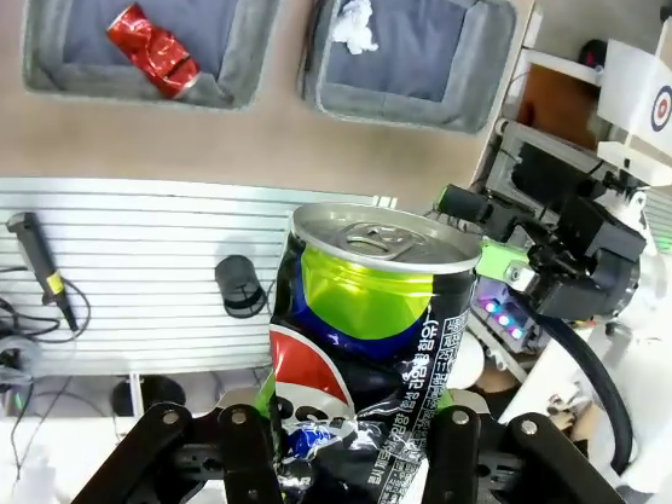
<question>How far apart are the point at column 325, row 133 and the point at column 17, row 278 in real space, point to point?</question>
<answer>Approx. 54.2 cm</answer>
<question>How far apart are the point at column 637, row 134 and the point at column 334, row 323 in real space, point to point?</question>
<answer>Approx. 133.9 cm</answer>
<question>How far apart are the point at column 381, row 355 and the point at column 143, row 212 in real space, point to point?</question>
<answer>Approx. 63.6 cm</answer>
